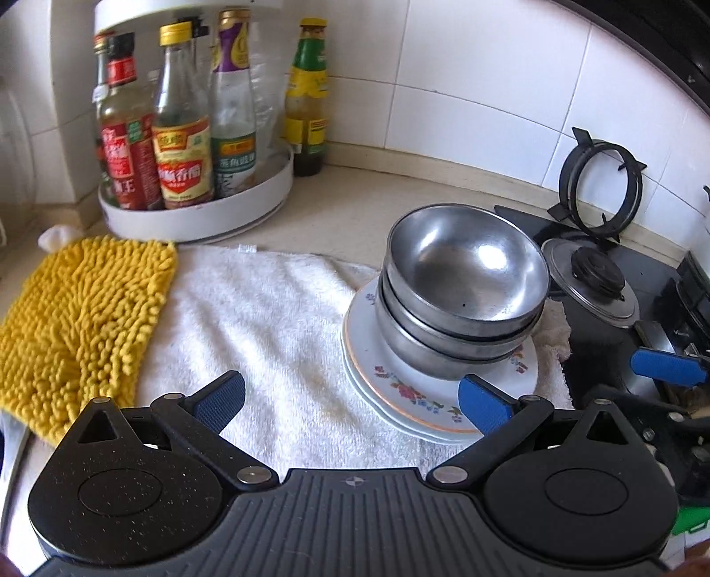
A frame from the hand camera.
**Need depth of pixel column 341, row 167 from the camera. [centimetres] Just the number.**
56.4

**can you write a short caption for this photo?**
a robot gripper reaches toward dishes stacked on a towel on a kitchen counter.

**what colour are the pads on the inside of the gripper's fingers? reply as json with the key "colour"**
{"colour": "blue"}

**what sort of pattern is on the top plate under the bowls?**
a floral pattern

